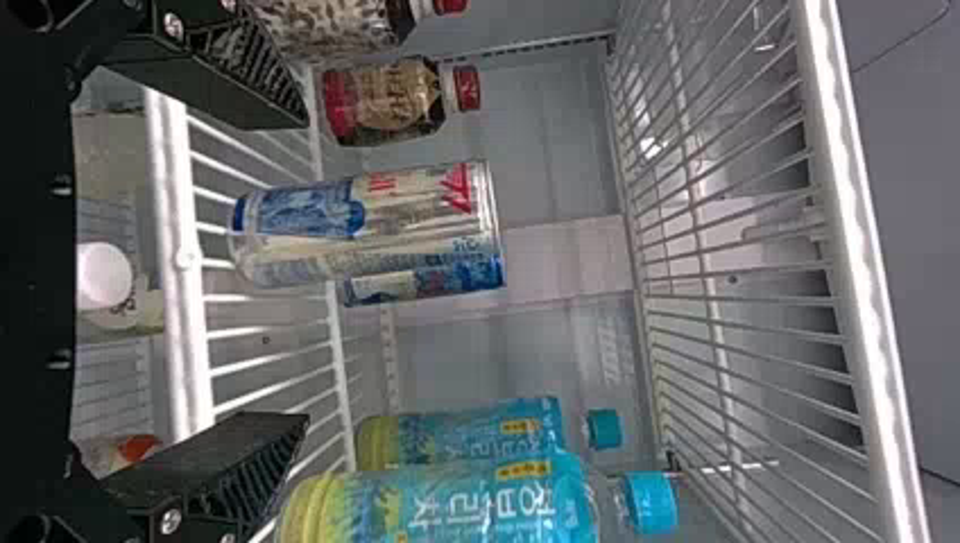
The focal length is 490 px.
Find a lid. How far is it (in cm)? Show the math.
Location: (650, 503)
Edge pixels: (628, 504), (675, 504)
Apparent span = 675 - 628 = 47 px
Actual span: about 2.5 cm
Depth = focal length * actual span / apparent span = 490 * 2.5 / 47 = 26.1 cm
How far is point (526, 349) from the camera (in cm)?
55.1
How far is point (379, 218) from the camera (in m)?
0.238
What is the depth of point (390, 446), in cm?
37.0
